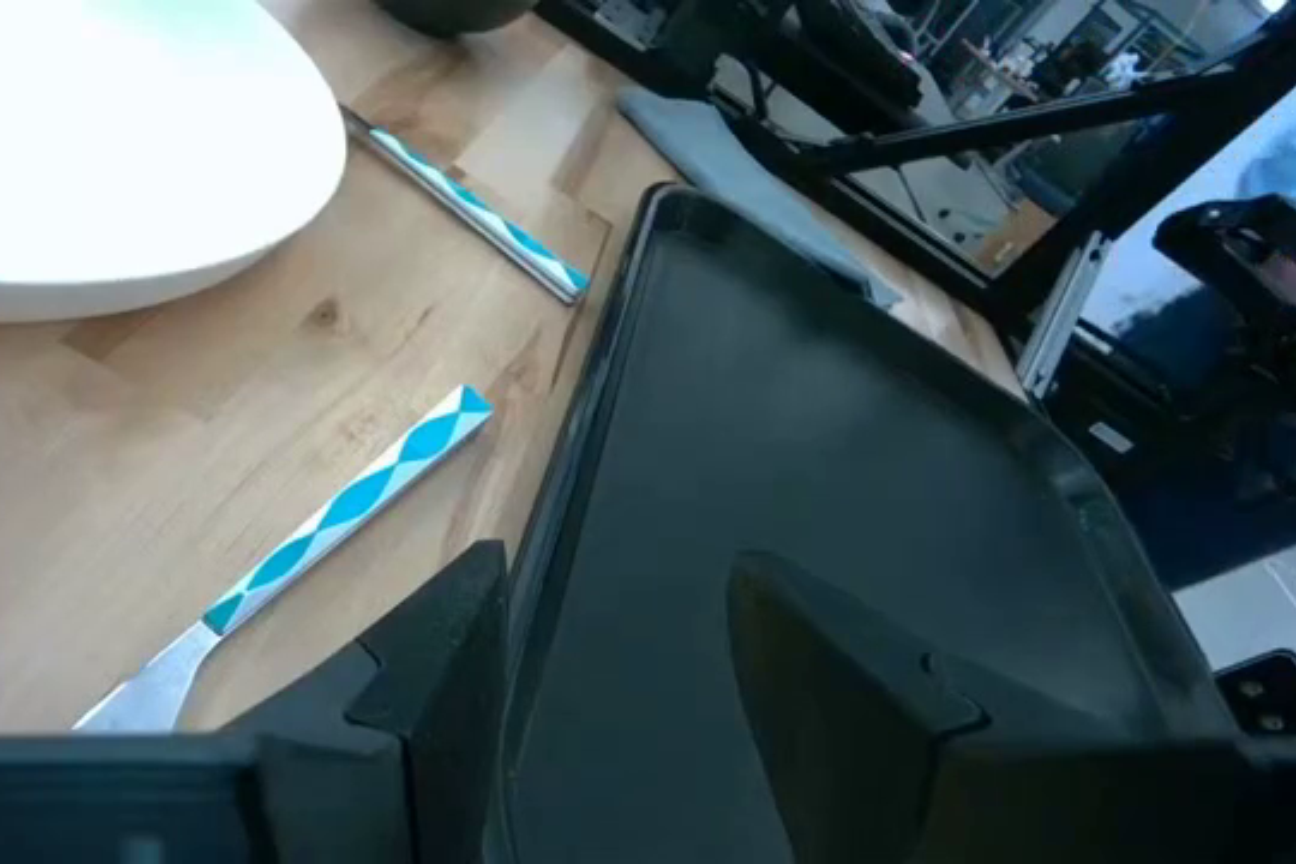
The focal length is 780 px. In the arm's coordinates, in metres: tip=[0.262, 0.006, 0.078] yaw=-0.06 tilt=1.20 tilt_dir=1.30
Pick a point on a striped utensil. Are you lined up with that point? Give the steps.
Striped utensil: at (140, 709)
Spot straight below the gripper: (403, 788)
Gap right in the image ≈ -0.054 m
Gap up in the image ≈ 0.003 m
Image right, in the arm's axes = (cos(yaw), sin(yaw)) = (cos(-0.06), sin(-0.06)) = (0.998, -0.060)
Image up, in the arm's axes = (-sin(yaw), cos(yaw)) = (0.060, 0.998)
Move = gap right × image right + gap up × image up = -0.054 × (0.998, -0.060) + 0.003 × (0.060, 0.998) = (-0.054, 0.006) m
Goal = tip + move = (0.262, 0.006) + (-0.054, 0.006) = (0.208, 0.012) m
Distance to move = √((-0.054)² + 0.006²) = 0.054 m
Lined up (within 0.02 m)? 0.054 ≥ 0.02, so no
